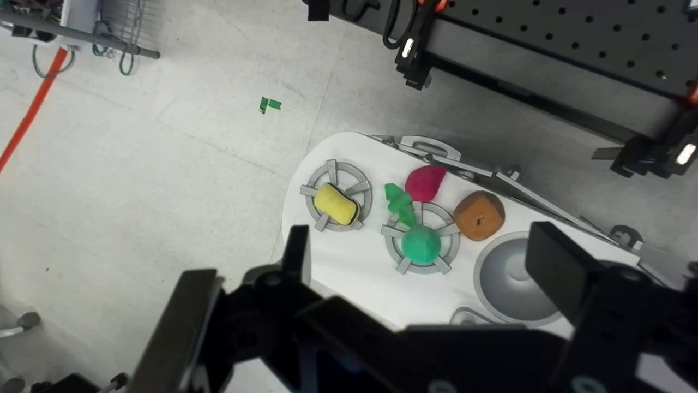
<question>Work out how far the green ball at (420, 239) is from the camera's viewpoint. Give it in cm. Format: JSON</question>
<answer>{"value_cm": 68.8}</answer>
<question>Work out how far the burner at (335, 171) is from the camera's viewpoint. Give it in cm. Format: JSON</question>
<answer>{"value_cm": 78.7}</answer>
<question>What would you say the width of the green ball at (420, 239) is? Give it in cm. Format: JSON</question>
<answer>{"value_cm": 6.8}</answer>
